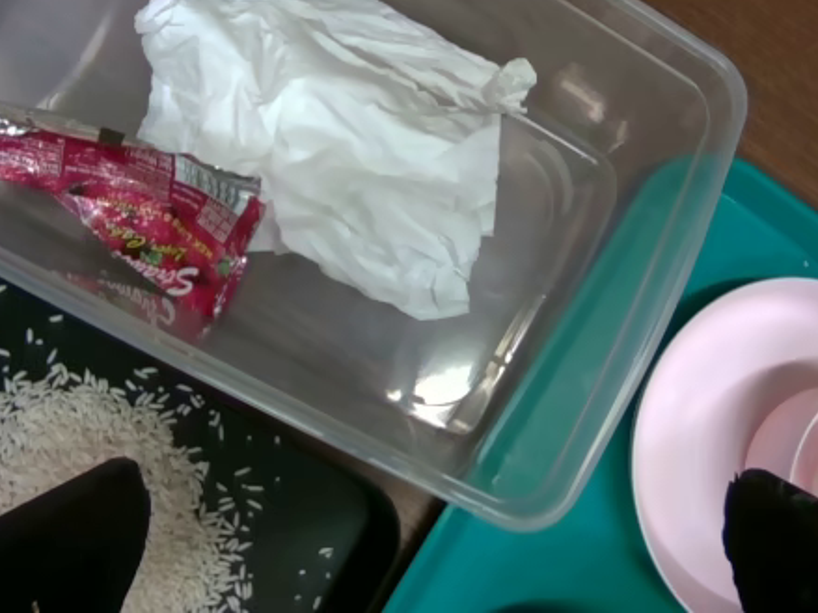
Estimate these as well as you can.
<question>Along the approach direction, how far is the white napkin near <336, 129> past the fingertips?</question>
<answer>20.4 cm</answer>
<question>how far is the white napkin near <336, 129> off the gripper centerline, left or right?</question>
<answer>4.6 cm left</answer>
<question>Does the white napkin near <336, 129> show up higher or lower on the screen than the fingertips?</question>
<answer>higher</answer>
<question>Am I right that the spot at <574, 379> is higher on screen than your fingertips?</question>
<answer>yes</answer>
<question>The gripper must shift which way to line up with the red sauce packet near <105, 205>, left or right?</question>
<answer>left</answer>
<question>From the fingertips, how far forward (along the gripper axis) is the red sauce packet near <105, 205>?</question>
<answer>17.3 cm</answer>
